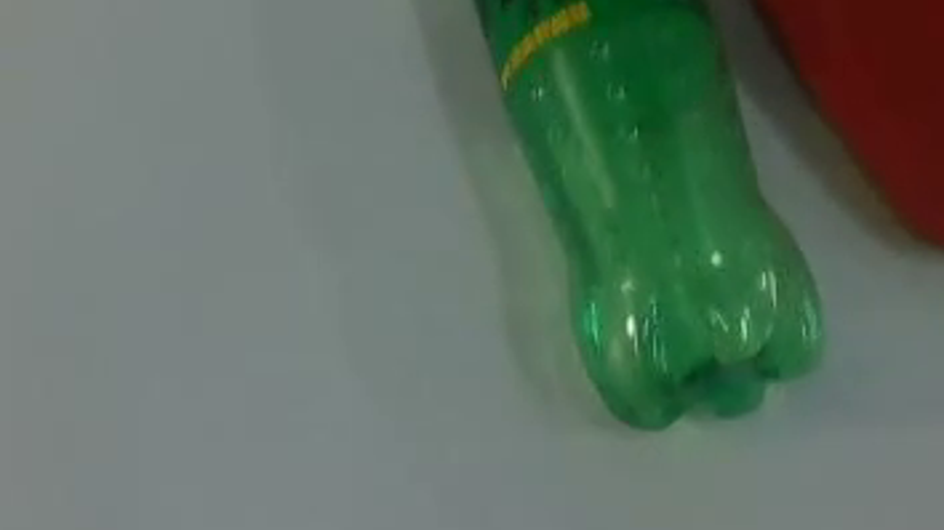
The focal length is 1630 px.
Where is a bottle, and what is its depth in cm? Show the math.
Location: (694, 294)
Opposite edges: (499, 84), (711, 19)
Apparent span = sqrt((711 - 499)^2 + (84 - 19)^2) = 222 px
True span: about 5.8 cm
Depth = focal length * true span / apparent span = 1630 * 5.8 / 222 = 42.6 cm
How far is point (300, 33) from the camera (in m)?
0.482
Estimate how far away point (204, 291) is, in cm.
44.7
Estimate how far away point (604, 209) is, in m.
0.425
